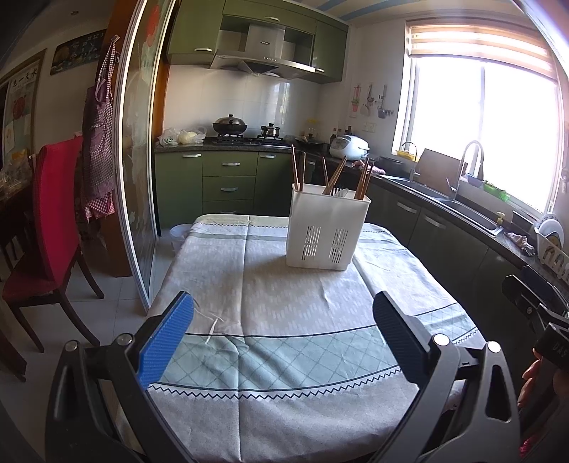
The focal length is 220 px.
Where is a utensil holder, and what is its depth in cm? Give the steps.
Position in the image: (324, 225)
Endpoints: (288, 224), (360, 232)
Size in the image = sqrt((360 - 288)^2 + (232 - 224)^2) = 72 px
Physical size: about 13.8 cm
Depth = focal length * physical size / size in the image = 220 * 13.8 / 72 = 42.2 cm
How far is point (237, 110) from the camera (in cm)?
199.4
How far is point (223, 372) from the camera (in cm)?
22.2
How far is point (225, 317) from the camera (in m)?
0.302
